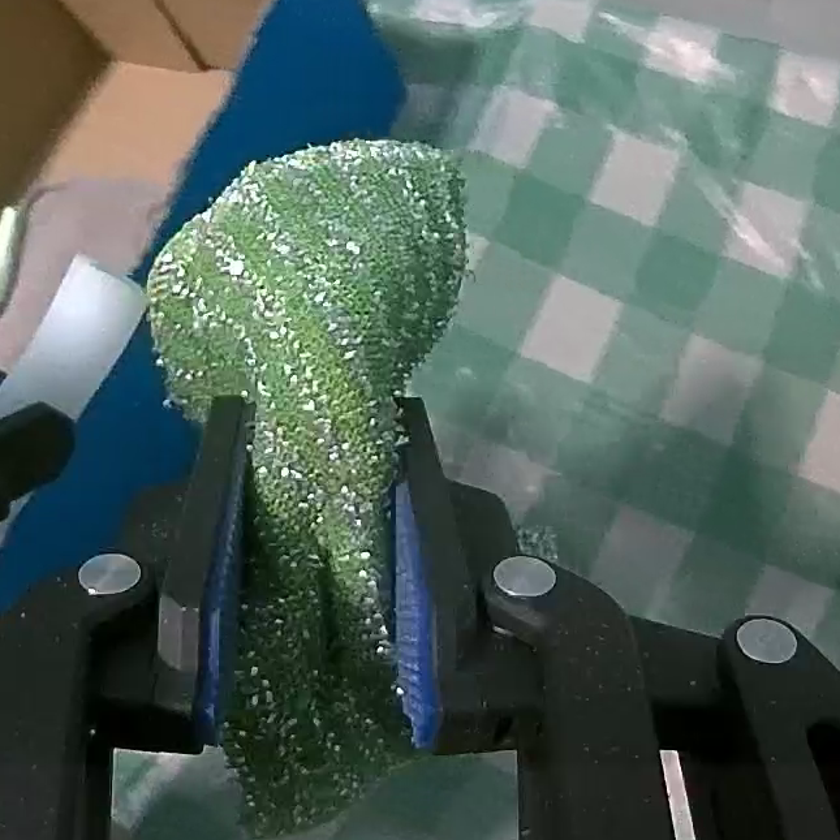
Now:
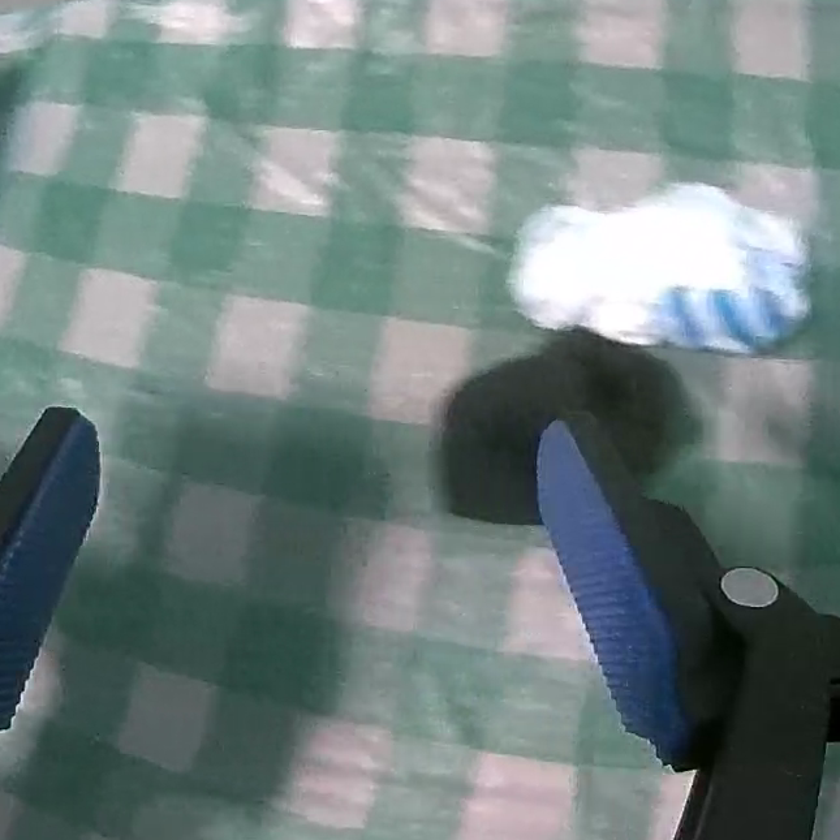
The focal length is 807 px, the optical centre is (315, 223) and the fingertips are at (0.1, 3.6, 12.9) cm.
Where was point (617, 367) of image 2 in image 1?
out of view
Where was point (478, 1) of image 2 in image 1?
out of view
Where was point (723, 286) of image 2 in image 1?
out of view
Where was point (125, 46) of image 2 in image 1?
[604, 57]
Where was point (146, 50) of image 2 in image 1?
[627, 68]
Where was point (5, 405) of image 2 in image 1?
[448, 394]
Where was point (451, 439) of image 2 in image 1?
out of view
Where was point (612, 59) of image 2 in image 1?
out of view
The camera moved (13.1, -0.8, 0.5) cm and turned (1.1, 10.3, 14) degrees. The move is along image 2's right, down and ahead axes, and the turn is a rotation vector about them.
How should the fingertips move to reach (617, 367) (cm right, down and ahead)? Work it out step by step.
In image 1: out of view, so can't triangulate
Estimated depth ≈ 23.6 cm
Right of the camera ≈ 9.4 cm
Down from the camera ≈ 4.5 cm
From the fingertips = (right, down, depth) - fingertips = (9.4, 4.5, 23.6) - (0.1, 3.6, 12.9) = (9.3, 0.9, 10.7) cm
Is that point where the fingertips would close? no
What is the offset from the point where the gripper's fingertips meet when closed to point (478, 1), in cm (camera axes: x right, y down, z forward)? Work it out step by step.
In image 1: out of view, so can't triangulate
Estimated depth ≈ 30.2 cm
Right of the camera ≈ 6.4 cm
Down from the camera ≈ -8.7 cm
From the fingertips = (right, down, depth) - fingertips = (6.4, -8.7, 30.2) - (0.1, 3.6, 12.9) = (6.3, -12.3, 17.3) cm
Is that point where the fingertips would close? no
